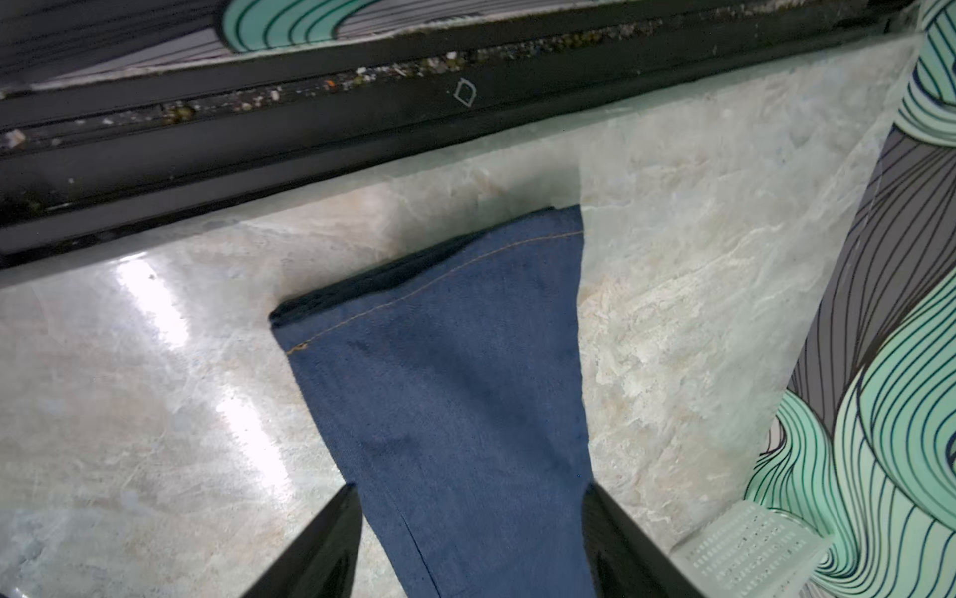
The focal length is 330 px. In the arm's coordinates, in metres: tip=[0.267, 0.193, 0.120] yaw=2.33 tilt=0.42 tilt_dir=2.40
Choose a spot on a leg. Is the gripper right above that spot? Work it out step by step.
Leg: pixel (455, 388)
Spot straight below the gripper: (396, 328)
Offset right in the picture ≈ 0.030 m
Offset up in the picture ≈ -0.041 m
Picture right, in the arm's axes = (cos(yaw), sin(yaw)) = (cos(2.33), sin(2.33)) = (-0.688, 0.725)
Picture up, in the arm's axes = (-sin(yaw), cos(yaw)) = (-0.725, -0.688)
Move = offset right × picture right + offset up × picture up = 0.030 × (-0.688, 0.725) + (-0.041) × (-0.725, -0.688) = (0.009, 0.050) m
Goal = tip + move = (0.267, 0.193) + (0.009, 0.050) = (0.276, 0.243) m
Length of the move = √(0.009² + 0.050²) = 0.051 m
Lined up (within 0.02 m)? 0.051 ≥ 0.02, so no
